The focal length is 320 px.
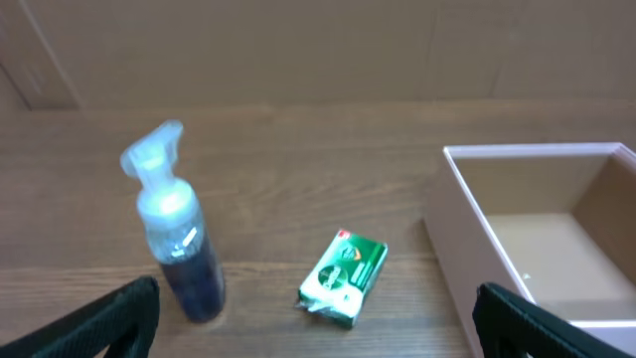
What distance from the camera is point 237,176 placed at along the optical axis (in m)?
0.458

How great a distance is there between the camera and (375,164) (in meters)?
0.476

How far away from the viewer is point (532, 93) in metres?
0.644

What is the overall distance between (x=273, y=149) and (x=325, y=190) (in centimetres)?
12.6

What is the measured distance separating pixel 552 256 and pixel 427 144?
9.18 inches

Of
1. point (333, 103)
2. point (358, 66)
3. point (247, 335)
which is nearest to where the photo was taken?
point (247, 335)

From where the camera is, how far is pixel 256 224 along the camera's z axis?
1.266 ft

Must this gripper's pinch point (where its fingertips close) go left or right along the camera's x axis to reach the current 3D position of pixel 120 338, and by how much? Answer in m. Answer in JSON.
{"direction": "left", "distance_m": 0.049}

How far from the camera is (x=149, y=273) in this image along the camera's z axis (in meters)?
0.333

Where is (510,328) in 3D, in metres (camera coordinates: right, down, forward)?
(0.047, 0.036, 0.078)

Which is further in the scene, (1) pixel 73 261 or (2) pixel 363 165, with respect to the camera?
(2) pixel 363 165

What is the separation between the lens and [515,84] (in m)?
0.628

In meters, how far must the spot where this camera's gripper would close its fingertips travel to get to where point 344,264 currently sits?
0.219

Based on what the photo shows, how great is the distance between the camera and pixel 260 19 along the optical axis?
20.64 inches

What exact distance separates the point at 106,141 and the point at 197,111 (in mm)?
159

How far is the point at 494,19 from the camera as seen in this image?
547 millimetres

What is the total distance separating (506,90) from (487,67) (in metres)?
0.075

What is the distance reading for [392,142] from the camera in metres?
0.522

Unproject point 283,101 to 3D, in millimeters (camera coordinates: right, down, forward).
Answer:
(-69, -151, 624)

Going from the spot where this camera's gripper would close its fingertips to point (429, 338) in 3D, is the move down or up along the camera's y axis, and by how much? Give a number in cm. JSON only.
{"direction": "down", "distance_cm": 10.5}

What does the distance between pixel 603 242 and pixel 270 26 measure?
0.539m

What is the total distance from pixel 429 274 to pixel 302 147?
0.894 ft

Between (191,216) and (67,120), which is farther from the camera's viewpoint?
(67,120)

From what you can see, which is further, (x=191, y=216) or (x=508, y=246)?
(x=508, y=246)

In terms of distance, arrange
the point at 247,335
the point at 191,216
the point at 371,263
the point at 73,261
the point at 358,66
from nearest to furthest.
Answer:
1. the point at 191,216
2. the point at 247,335
3. the point at 371,263
4. the point at 73,261
5. the point at 358,66

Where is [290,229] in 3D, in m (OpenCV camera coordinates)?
(-0.034, 0.058, 0.380)

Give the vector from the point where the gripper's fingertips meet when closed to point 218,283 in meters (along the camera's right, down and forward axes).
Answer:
(-0.088, 0.058, 0.189)
